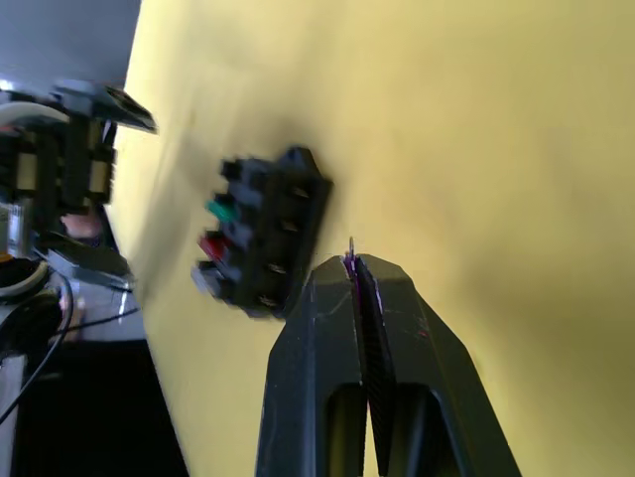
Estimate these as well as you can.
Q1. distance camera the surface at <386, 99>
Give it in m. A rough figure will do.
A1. It's about 0.14 m away.

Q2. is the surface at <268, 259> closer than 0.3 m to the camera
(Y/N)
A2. Y

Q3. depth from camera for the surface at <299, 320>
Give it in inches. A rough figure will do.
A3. Roughly 3 in from the viewpoint.

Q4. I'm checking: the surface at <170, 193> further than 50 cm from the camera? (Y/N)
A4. N

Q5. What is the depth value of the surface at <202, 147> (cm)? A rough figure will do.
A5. The depth is 27 cm.

